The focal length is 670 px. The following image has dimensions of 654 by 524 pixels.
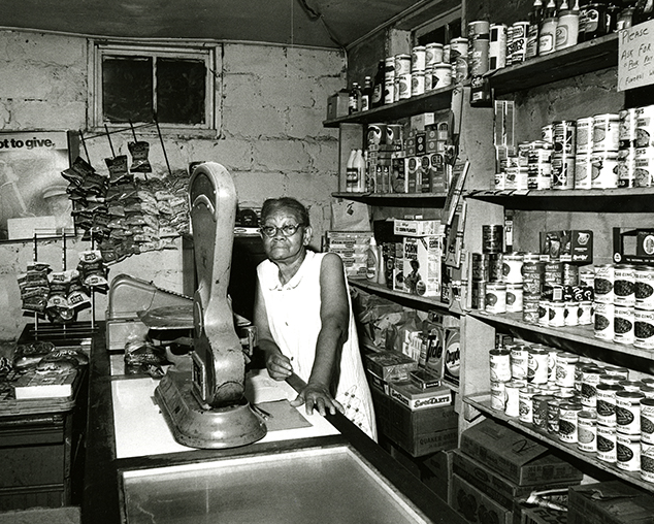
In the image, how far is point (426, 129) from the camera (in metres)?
3.87

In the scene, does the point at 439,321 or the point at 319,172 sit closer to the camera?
the point at 439,321

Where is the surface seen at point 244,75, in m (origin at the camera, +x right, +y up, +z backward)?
(-0.62, 1.42, -5.16)

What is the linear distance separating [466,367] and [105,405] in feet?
6.26

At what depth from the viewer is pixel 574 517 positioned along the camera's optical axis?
2.53 metres

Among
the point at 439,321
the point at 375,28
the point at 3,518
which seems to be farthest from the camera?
the point at 375,28

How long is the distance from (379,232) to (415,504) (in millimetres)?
3357

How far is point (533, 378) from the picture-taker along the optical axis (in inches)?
115

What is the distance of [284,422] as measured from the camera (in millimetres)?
1911

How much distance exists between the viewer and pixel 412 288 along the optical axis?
3.95m

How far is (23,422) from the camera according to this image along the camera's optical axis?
2.94 meters

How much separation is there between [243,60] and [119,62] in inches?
35.9

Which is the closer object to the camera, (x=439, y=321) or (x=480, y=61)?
(x=480, y=61)

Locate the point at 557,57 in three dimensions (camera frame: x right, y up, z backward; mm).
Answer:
(915, 813, -2668)

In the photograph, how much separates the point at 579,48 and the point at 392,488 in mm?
1895

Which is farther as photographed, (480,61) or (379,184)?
(379,184)

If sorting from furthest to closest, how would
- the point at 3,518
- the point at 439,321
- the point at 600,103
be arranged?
1. the point at 439,321
2. the point at 600,103
3. the point at 3,518

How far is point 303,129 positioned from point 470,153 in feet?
7.44

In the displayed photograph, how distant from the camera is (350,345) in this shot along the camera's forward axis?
9.80 ft

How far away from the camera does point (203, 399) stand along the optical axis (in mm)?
1751

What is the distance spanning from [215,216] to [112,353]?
1.58m

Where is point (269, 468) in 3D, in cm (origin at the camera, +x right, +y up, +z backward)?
(-14, -50, -163)

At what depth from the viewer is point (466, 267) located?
10.9 ft
